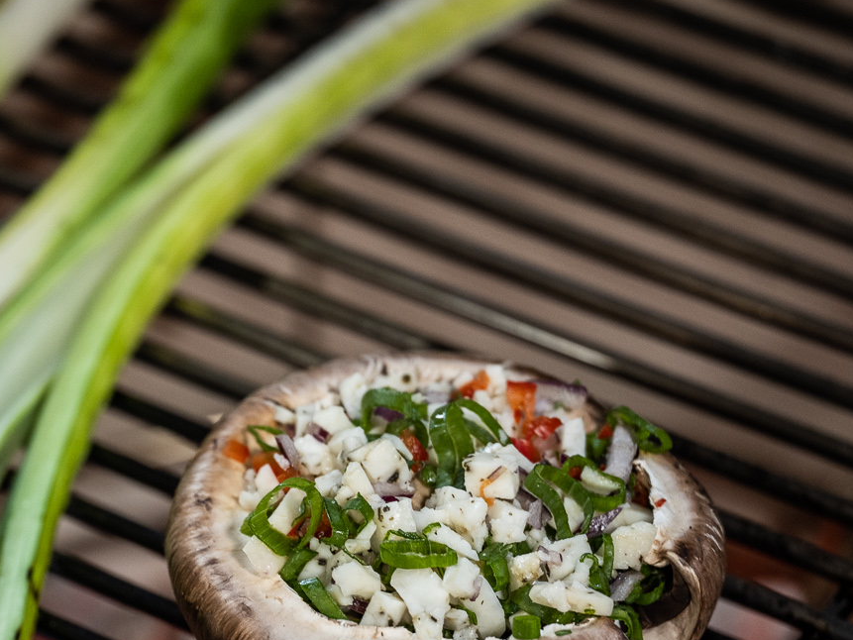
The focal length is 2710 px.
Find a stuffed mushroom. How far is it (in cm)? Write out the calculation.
Position in the image: (440, 563)
Endpoints: (167, 538), (719, 583)
Apparent span = sqrt((719 - 167)**2 + (583 - 538)**2) = 554 px
Real span ~ 10.6 cm
Distance = focal length * real span / apparent span = 2710 * 10.6 / 554 = 51.9 cm
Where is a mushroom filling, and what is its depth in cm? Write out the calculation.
Position in the image: (458, 508)
Endpoints: (247, 487), (661, 524)
Apparent span = sqrt((661 - 247)**2 + (524 - 487)**2) = 416 px
Real span ~ 8.1 cm
Distance = focal length * real span / apparent span = 2710 * 8.1 / 416 = 52.8 cm
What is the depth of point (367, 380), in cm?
56.3
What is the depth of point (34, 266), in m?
0.622
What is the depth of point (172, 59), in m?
0.656
